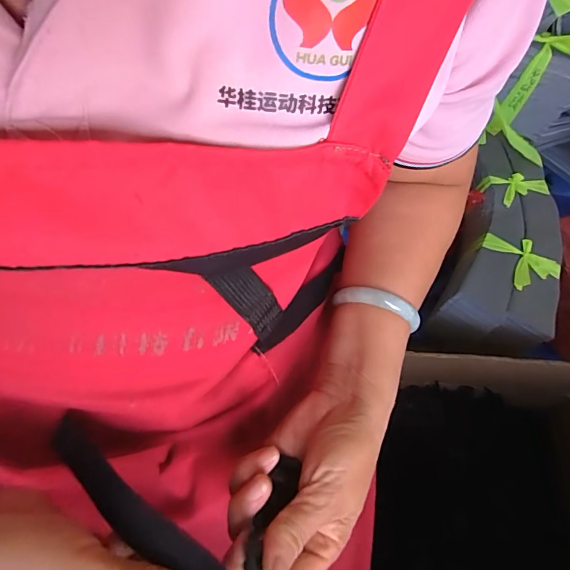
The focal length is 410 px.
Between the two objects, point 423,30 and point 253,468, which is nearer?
point 423,30

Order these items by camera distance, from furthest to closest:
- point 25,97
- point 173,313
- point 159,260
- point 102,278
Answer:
1. point 173,313
2. point 102,278
3. point 159,260
4. point 25,97

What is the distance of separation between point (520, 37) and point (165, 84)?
184mm

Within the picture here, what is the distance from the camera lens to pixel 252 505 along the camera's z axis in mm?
236

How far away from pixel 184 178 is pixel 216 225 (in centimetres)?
2.5

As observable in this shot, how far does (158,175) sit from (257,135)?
4.3cm

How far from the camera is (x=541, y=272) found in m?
0.848

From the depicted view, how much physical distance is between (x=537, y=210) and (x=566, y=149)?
432mm

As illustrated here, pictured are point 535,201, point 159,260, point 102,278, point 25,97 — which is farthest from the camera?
point 535,201

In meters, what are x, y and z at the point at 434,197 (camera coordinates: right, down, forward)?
(0.119, -0.071, 0.321)

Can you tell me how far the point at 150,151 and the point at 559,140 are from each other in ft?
4.619

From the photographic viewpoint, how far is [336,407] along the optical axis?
0.899 ft

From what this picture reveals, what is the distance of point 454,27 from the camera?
0.153 meters

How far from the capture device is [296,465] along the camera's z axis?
0.884 ft

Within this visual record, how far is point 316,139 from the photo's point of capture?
0.172 m

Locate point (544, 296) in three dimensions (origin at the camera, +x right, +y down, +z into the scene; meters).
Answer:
(0.532, 0.022, 0.826)

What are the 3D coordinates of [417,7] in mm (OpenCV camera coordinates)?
(50, -105, 149)

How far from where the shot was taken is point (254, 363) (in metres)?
0.298

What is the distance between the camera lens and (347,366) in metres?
0.295

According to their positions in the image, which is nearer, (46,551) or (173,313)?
(46,551)

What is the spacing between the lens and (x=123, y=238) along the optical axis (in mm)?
167

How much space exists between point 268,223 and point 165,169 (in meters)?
0.054
